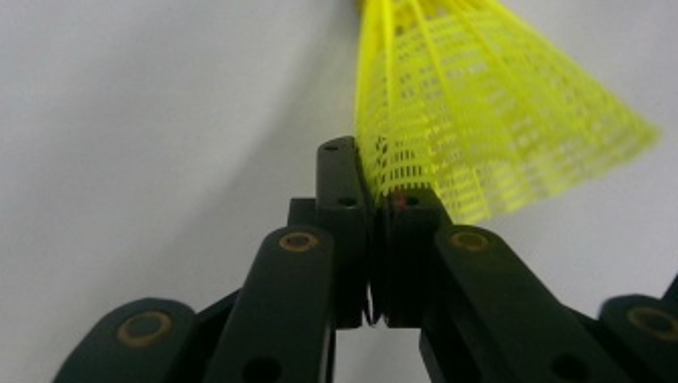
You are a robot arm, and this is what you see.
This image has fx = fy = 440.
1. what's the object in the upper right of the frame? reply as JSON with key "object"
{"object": "shuttlecock"}
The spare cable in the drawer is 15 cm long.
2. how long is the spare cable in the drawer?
The spare cable is 15 cm long.
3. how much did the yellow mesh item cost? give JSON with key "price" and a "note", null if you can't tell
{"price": null, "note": "can't tell the price from the photo"}
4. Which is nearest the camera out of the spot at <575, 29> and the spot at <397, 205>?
the spot at <397, 205>
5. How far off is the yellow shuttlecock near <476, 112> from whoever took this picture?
9.9 centimetres or so.
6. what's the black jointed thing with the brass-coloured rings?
a gripper
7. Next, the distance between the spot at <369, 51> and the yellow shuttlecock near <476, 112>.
2.9 centimetres or so.
